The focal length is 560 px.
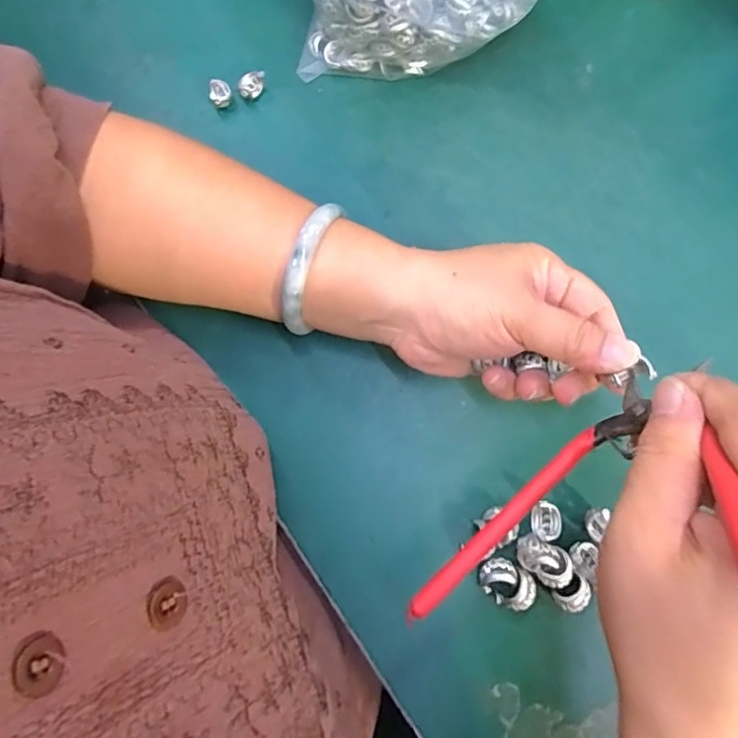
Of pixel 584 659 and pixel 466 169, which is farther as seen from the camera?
pixel 466 169

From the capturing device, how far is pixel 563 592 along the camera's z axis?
28.4 cm

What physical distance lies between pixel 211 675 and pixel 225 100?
0.298m

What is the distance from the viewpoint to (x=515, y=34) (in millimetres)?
340

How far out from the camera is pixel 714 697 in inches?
6.22

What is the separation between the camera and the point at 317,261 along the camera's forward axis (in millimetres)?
253

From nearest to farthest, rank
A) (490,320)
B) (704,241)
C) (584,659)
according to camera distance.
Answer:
(490,320) → (584,659) → (704,241)

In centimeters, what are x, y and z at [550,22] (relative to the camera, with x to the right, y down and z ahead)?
(12.5, -23.9, 34.3)

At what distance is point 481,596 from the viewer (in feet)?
0.967

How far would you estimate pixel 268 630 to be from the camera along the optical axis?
0.221 m

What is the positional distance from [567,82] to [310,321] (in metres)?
0.238

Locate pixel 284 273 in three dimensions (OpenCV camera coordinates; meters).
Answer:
(-0.039, -0.046, 0.254)

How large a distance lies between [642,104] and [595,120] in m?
0.035

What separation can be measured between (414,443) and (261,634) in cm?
12.3

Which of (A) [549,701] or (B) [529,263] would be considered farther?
(A) [549,701]

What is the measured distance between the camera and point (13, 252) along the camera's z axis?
229mm

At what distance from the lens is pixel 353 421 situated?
313 mm

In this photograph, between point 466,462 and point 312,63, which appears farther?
point 312,63

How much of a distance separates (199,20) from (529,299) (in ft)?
0.977

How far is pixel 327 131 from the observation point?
1.087 feet

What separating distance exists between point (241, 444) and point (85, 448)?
81 millimetres

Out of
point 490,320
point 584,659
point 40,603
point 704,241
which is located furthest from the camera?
point 704,241

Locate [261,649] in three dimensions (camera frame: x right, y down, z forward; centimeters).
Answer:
(-3.7, 9.3, 21.3)
